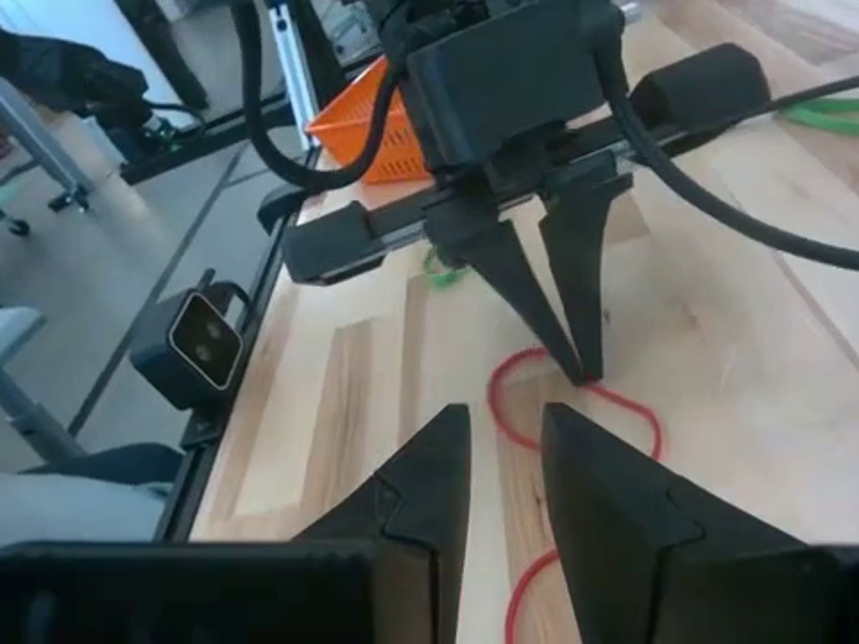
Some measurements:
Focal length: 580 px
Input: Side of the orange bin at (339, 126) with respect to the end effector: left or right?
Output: Left.
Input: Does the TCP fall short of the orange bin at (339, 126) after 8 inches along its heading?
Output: Yes.
